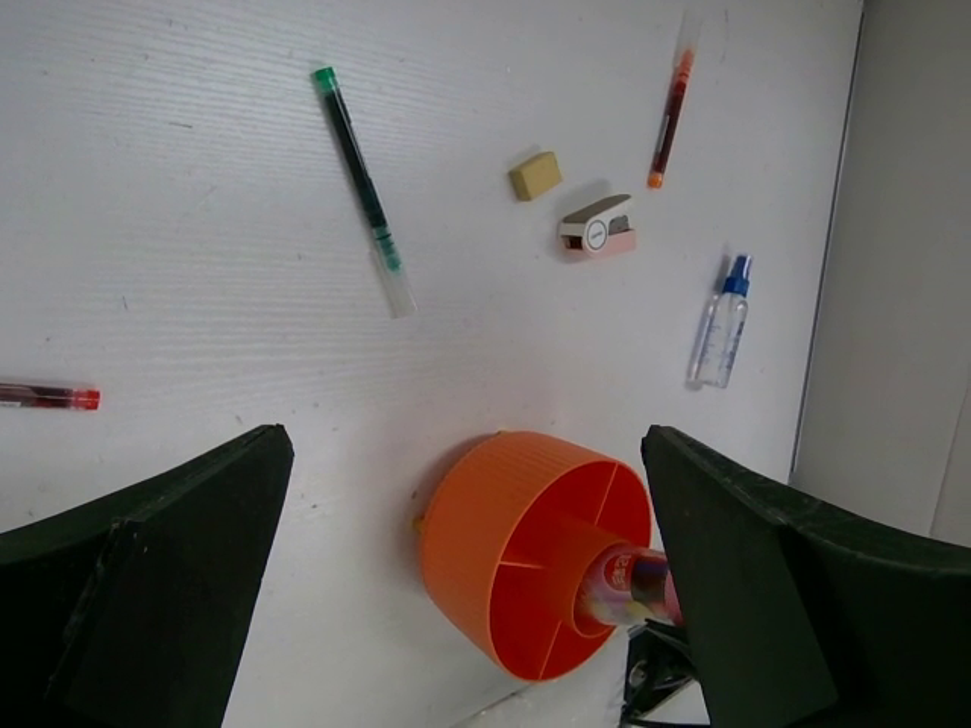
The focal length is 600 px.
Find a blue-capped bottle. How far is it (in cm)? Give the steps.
Pixel: (713, 364)
Edges: (706, 384), (746, 255)
Span in pixels = √((746 - 706)² + (384 - 255)²) = 135 px
Actual span ≈ 13.2 cm
Distance from the camera = focal length × actual span / span in pixels = 600 × 13.2 / 135 = 58.7 cm
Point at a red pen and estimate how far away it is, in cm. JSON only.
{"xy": [689, 37], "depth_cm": 48.6}
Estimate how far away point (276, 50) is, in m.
0.296
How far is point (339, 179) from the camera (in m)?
0.328
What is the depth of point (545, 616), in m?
0.375
